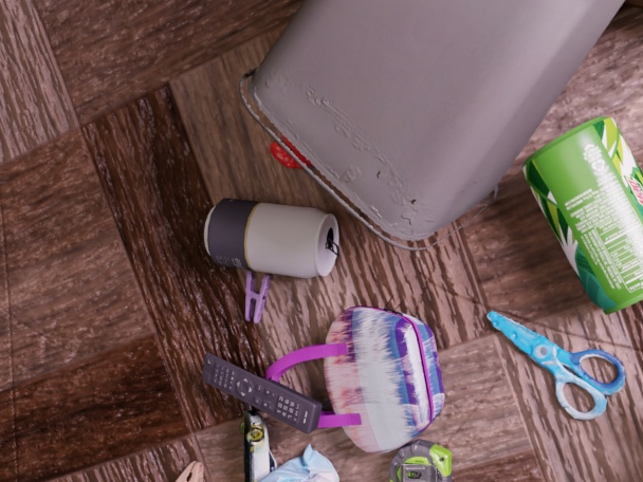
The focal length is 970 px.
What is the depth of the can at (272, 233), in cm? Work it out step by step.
Edge pixels: (203, 230), (340, 247)
True span across the view: about 12.7 cm
Span in pixels = sqrt((340 - 203)^2 + (247 - 230)^2) = 138 px
Depth = focal length * true span / span in pixels = 970 * 12.7 / 138 = 89.3 cm
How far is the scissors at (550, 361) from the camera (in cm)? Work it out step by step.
Edge pixels: (488, 319), (624, 369)
True span across the view: about 13.0 cm
Span in pixels = sqrt((624 - 488)^2 + (369 - 319)^2) = 145 px
Depth = focal length * true span / span in pixels = 970 * 13.0 / 145 = 87.0 cm
